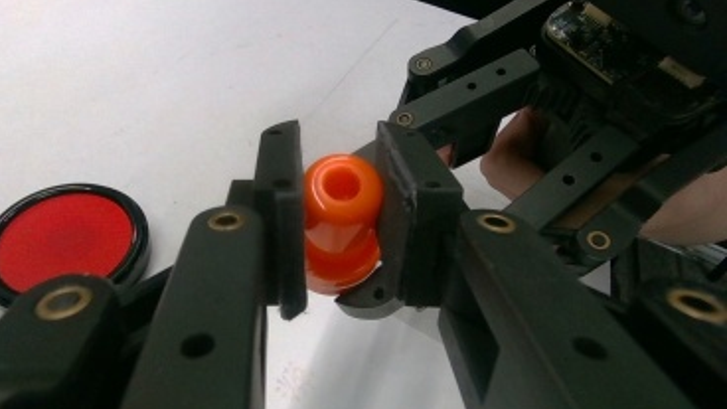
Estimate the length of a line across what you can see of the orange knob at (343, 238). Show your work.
Actual span ≈ 3.3 cm
Opposite edges: (343, 155), (343, 289)
Apparent span = 289 - 155 = 134 px
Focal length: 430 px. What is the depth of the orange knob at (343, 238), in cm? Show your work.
Depth = focal length * actual span / apparent span = 430 * 3.3 / 134 = 10.6 cm
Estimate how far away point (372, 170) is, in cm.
10.2
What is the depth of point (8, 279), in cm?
17.3
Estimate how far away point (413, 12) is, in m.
0.43
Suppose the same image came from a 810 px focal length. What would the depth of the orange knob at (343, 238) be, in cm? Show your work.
Depth = focal length * actual span / apparent span = 810 * 3.3 / 134 = 19.9 cm
